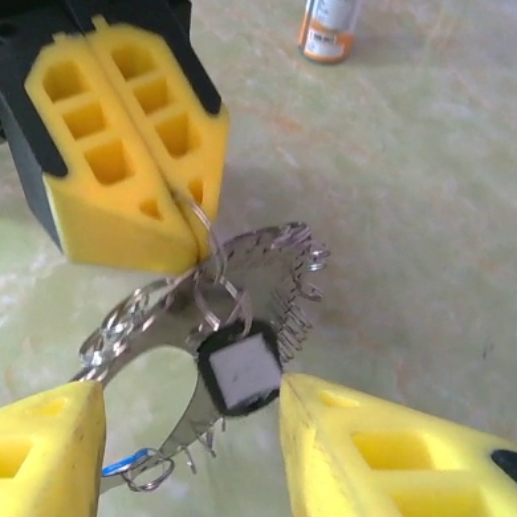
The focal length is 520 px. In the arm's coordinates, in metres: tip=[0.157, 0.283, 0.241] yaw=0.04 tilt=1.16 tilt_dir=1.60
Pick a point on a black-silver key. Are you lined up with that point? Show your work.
Black-silver key: at (240, 371)
Where the gripper would land if lowered straight down: below the image
Gap right in the image ≈ 0.013 m
Gap up in the image ≈ 0.017 m
Image right, in the arm's axes = (cos(yaw), sin(yaw)) = (cos(0.04), sin(0.04)) = (0.999, 0.040)
Image up, in the arm's axes = (-sin(yaw), cos(yaw)) = (-0.040, 0.999)
Move = gap right × image right + gap up × image up = 0.013 × (0.999, 0.040) + 0.017 × (-0.040, 0.999) = (0.012, 0.018) m
Target = tip + move = (0.157, 0.283) + (0.012, 0.018) = (0.169, 0.301) m
Length of the move = √(0.012² + 0.018²) = 0.022 m
Lined up (within 0.02 m)? 0.022 ≥ 0.02, so no
